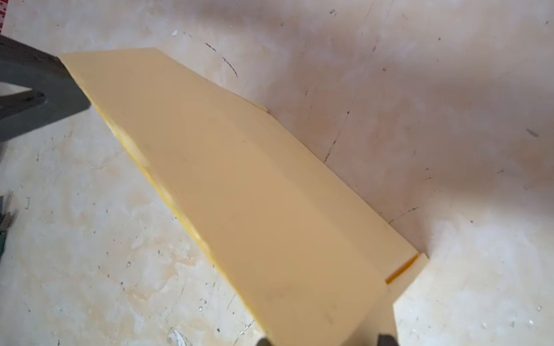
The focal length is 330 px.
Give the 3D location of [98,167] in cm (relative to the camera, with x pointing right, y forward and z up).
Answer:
(-17.4, 36.0, 0.5)

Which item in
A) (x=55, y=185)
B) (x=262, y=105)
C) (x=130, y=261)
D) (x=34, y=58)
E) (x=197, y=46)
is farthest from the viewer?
(x=55, y=185)

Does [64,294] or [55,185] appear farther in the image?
[55,185]

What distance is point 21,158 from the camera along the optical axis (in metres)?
0.438

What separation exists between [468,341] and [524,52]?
15.4 cm

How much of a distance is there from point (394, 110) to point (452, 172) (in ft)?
0.167

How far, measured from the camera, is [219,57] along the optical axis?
0.287m

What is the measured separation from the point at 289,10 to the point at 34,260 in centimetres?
37.4

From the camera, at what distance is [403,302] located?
19.4cm

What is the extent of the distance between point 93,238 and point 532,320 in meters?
0.367

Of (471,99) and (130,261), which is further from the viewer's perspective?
(130,261)

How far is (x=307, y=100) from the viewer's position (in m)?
0.239

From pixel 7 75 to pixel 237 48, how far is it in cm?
16.2

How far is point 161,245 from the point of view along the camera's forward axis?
0.306 metres

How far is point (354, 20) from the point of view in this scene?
22.4 cm

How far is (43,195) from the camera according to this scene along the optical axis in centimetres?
40.7

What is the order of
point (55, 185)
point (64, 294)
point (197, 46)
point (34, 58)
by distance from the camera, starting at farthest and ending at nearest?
point (55, 185) > point (64, 294) > point (197, 46) > point (34, 58)

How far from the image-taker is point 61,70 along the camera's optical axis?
154 mm

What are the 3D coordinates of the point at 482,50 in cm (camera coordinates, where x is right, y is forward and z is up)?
(12.0, 18.0, 6.7)

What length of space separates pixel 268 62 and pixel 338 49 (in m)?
0.058

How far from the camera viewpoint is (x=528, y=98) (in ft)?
0.544

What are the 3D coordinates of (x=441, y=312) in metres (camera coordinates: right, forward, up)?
(0.096, 0.183, -0.075)

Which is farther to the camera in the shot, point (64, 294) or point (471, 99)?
point (64, 294)
